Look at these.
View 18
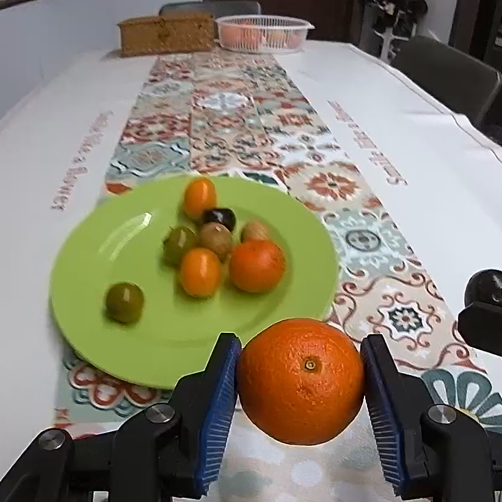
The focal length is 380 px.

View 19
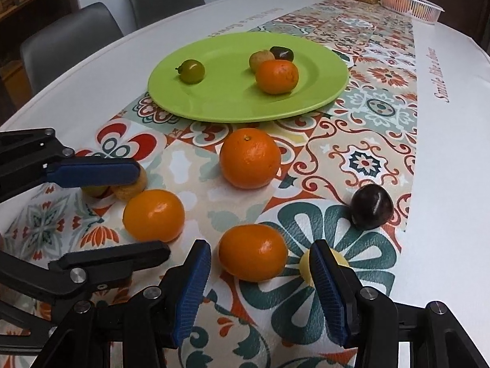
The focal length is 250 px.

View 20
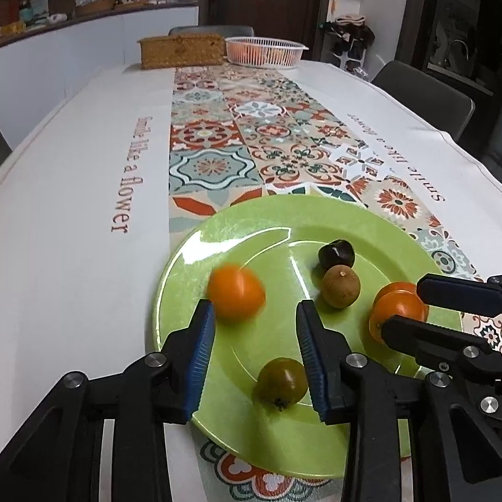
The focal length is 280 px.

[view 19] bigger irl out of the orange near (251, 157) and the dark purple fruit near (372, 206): the orange
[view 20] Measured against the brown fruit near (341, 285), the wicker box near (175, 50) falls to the left in the image.
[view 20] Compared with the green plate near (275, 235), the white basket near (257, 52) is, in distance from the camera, farther.
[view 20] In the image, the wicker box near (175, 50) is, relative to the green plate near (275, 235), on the left.
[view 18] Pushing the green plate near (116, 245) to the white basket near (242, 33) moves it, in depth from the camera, farther
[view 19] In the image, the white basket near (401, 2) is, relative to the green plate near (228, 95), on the right.
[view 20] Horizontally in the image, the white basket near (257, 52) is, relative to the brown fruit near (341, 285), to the left.
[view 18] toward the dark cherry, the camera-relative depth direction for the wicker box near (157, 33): closer
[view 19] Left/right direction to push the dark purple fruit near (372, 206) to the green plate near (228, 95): left.
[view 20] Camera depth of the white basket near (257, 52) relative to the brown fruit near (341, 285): farther.
